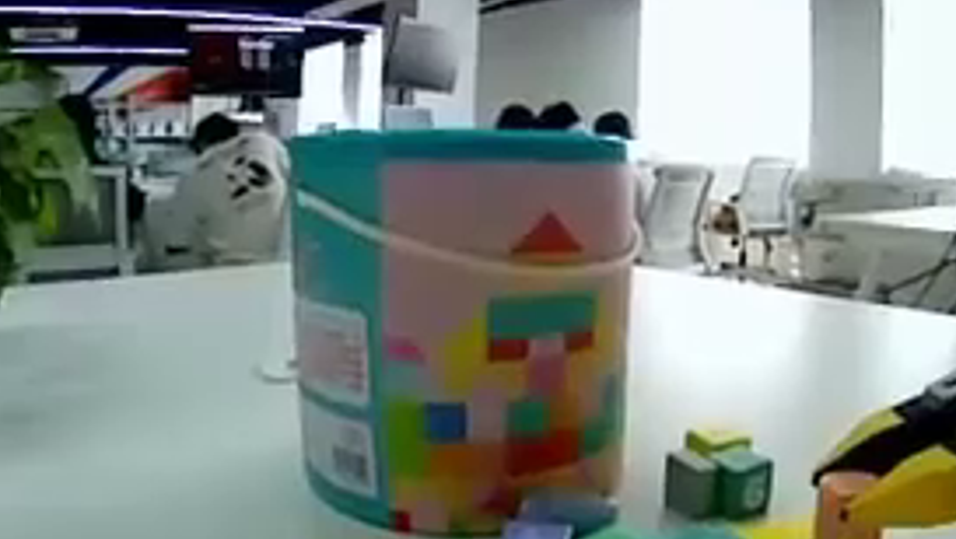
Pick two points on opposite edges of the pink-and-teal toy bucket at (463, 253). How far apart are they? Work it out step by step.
True size: about 17.1 cm
Edge pixels: (295, 332), (625, 332)
Apparent size = 625 - 295 = 330 px
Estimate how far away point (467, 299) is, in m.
0.336
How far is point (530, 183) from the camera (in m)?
0.337
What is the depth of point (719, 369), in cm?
66.5
